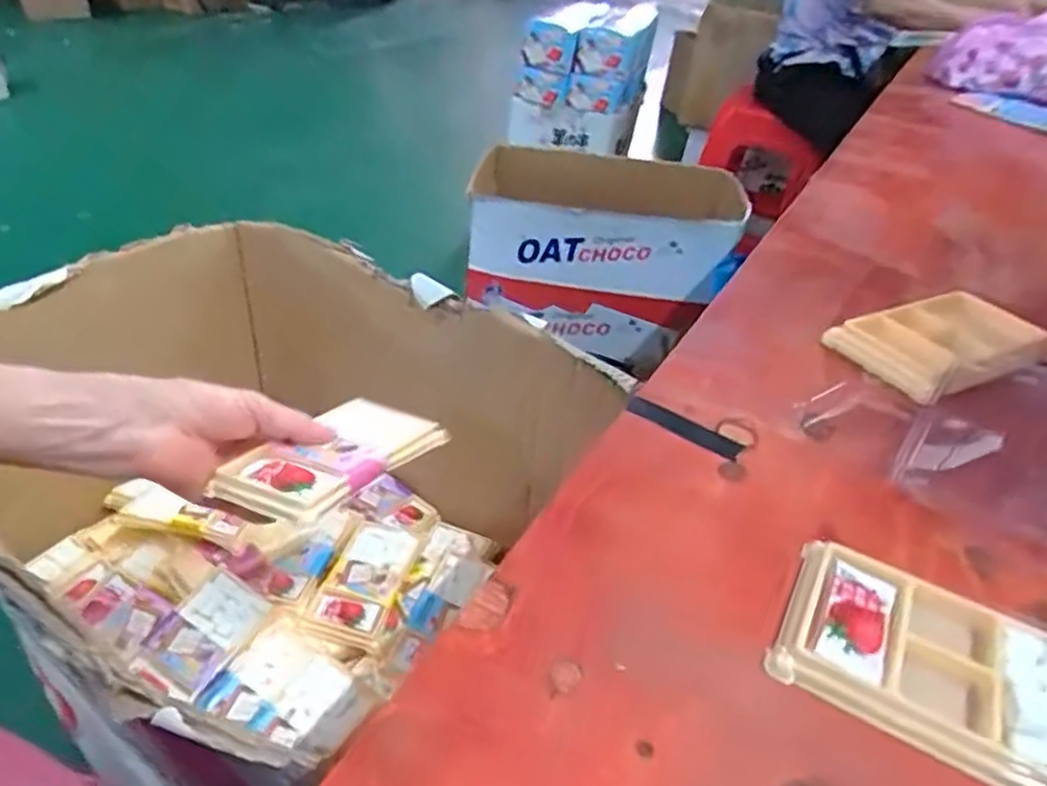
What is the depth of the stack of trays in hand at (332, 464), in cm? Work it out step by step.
Edges: (207, 495), (448, 435)
Physical size ≈ 15.3 cm
Size in the image = √((448 − 207)² + (495 − 435)²) = 248 px
Focal length ≈ 700 px
Depth = focal length × physical size / size in the image = 700 × 15.3 / 248 = 43.2 cm
